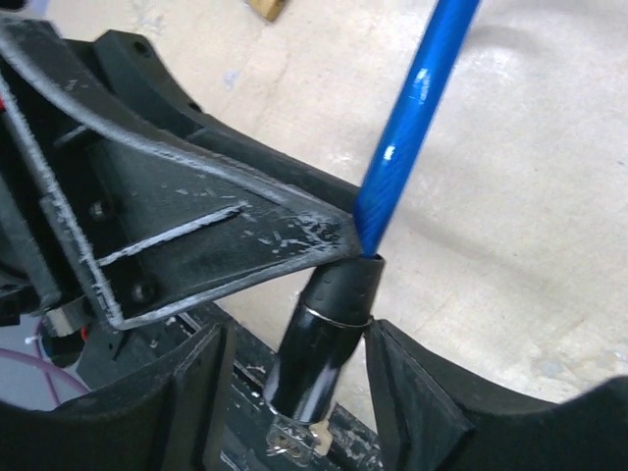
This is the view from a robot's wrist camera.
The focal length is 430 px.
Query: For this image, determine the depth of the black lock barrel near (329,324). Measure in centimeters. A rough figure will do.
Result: Approximately 13 cm
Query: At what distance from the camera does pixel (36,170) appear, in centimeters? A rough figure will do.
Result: Approximately 13 cm
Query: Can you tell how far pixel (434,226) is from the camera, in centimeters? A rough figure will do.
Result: Approximately 29 cm
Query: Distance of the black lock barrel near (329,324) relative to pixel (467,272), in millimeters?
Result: Approximately 174 mm
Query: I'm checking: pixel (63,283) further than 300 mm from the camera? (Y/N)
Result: N
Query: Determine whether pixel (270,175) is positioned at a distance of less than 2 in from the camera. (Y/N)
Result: N
